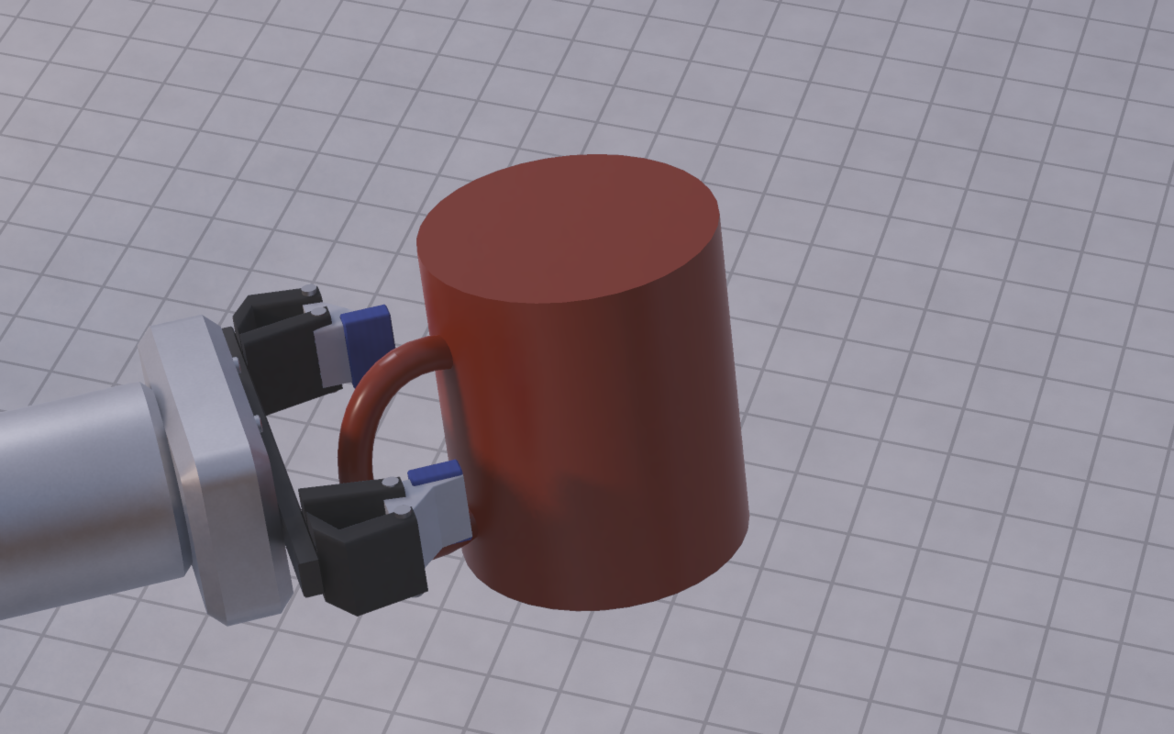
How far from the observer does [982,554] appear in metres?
2.390

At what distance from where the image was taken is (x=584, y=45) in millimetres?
2826

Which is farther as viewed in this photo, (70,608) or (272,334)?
(70,608)

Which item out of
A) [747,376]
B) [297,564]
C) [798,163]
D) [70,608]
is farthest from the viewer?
[798,163]

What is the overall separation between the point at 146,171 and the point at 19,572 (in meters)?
1.775

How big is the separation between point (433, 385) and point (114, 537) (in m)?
1.565

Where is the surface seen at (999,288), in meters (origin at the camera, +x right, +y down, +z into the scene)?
(0.307, -0.058, 2.600)

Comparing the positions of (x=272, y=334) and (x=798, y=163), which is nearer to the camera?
(x=272, y=334)

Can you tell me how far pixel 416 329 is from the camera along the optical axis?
2564 mm

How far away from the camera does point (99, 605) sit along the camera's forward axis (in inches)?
92.63

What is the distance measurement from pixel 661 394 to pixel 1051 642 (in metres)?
1.406

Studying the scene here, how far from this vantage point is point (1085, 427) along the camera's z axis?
248.6 cm

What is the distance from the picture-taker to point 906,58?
110.78 inches

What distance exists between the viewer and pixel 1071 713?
228.0 centimetres

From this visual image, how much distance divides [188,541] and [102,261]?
168.2 centimetres

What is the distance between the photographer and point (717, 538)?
3.277ft

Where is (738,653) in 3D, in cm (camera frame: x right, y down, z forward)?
(10.1, 19.0, 232.0)
